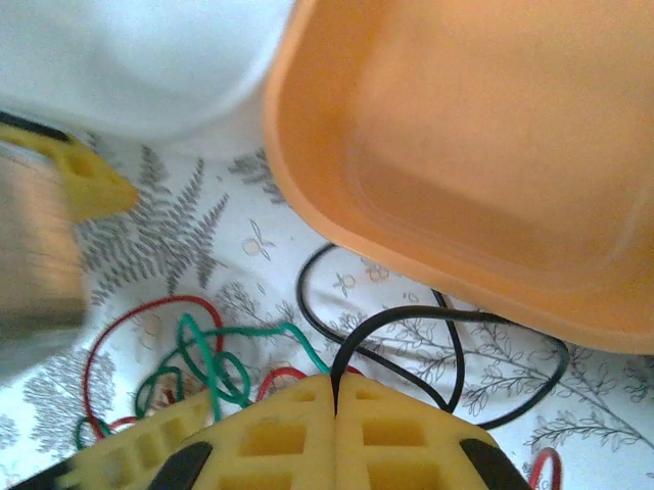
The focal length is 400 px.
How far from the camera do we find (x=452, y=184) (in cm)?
18.2

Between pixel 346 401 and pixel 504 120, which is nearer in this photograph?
pixel 346 401

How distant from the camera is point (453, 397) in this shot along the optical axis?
0.17 m

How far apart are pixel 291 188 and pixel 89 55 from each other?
0.18m

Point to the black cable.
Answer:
(409,312)

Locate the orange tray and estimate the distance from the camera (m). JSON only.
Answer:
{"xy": [480, 153], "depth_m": 0.181}

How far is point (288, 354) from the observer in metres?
0.19

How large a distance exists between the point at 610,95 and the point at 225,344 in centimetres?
21.0

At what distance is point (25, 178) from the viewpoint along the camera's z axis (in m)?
0.07

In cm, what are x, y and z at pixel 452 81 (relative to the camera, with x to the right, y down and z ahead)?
(5.8, -7.7, 18.7)

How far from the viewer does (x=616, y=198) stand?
167 millimetres

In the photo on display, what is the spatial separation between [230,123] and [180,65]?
58mm

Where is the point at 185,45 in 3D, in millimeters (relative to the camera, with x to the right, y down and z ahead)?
(-80, -110, 218)

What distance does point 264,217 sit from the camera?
201 mm

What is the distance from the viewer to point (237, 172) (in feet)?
0.68

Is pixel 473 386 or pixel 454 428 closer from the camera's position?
pixel 454 428

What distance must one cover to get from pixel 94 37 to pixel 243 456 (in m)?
0.26

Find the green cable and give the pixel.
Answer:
[204, 347]

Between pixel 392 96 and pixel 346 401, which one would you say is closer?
pixel 346 401

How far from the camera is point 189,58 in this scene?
0.22 meters
